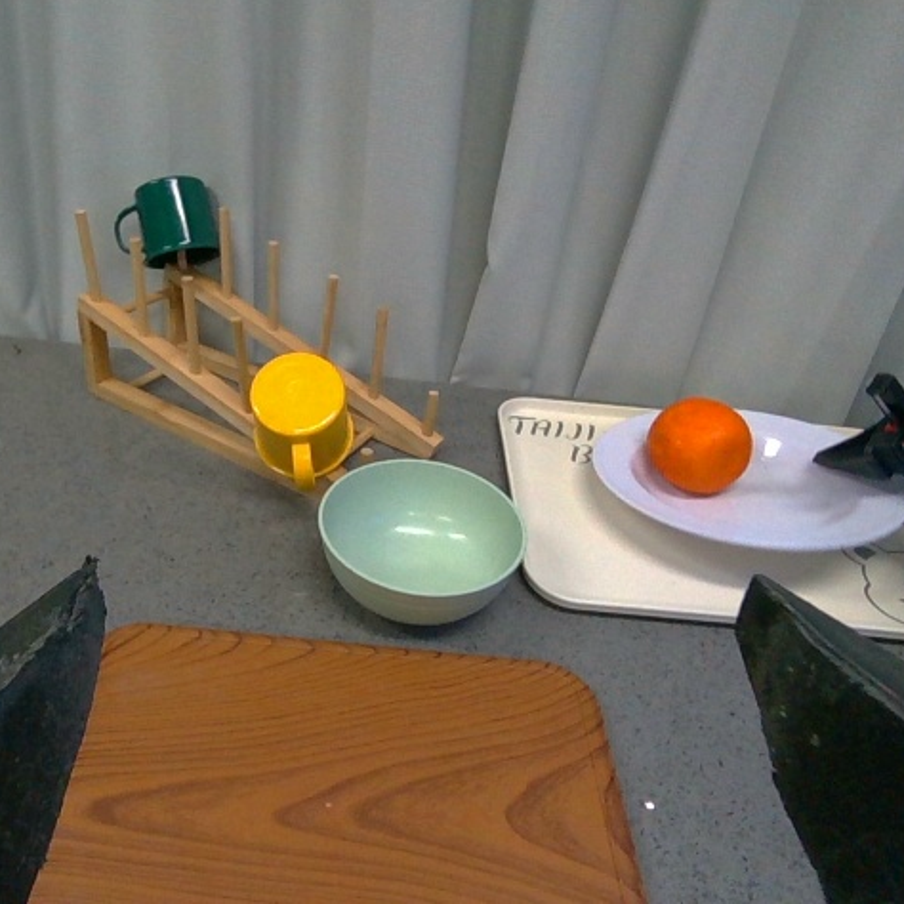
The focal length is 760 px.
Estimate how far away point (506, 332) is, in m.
0.74
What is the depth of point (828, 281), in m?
0.67
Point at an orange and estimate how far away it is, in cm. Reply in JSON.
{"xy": [698, 441], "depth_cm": 59.2}
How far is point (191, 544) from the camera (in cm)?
55.3
